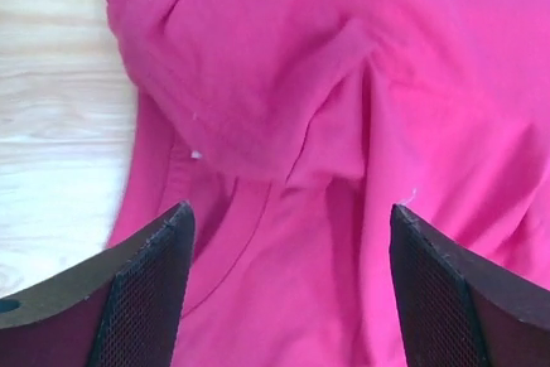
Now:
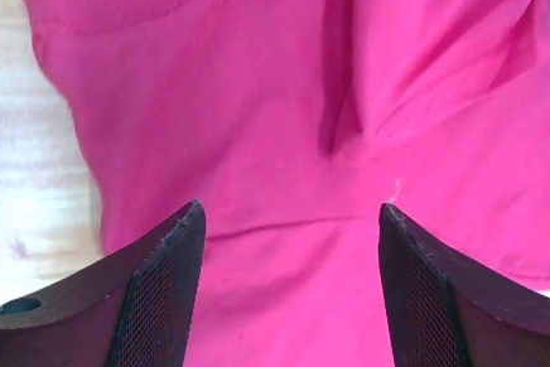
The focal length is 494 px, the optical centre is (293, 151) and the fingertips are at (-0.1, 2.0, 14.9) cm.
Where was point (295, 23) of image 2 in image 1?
[308, 275]
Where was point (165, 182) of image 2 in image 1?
out of view
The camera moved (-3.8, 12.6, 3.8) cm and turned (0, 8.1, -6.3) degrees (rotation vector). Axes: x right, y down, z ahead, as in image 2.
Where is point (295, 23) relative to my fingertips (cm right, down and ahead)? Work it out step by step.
Match in image 1: (308, 275)
Lens distortion: small
With the camera's turn undone = (308, 275) rotated by (0, -8.1, 6.3) degrees = (224, 273)
Shift in y = 273 - 23 = 250 px
Pixels from centre = 273 - 151 = 122 px
Depth = (focal length * move down - pixels from centre * move ahead) / shift = (494 * 12.6 - 122 * 3.8) / 250 = (6224.4 - 463.6) / 250 = 5760.8 / 250 = 23.0 cm
Right of the camera = (x - centre x) * depth / focal length = (295 - 293) * 23.0 / 494 = 0.1 cm
Down from the camera = (y - centre y) * depth / focal length = (23 - 151) * 23.0 / 494 = -6.0 cm
From the fingertips = (right, down, depth) - fingertips = (0.1, -6.0, 23.0) - (-0.1, 2.0, 14.9) = (0.2, -8.0, 8.1) cm
If I closed now, would that point be between the fingertips? no
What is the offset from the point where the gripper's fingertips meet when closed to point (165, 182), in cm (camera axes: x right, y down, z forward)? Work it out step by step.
Match in image 1: out of view, so can't triangulate
Estimated depth ~ 21.6 cm
Right of the camera = (x - centre x) * depth / focal length = (165 - 293) * 21.6 / 494 = -5.6 cm
Down from the camera = (y - centre y) * depth / focal length = (182 - 151) * 21.6 / 494 = 1.4 cm
From the fingertips = (right, down, depth) - fingertips = (-5.6, 1.4, 21.6) - (-0.1, 2.0, 14.9) = (-5.5, -0.6, 6.7) cm
If I closed now, would that point be between the fingertips? no
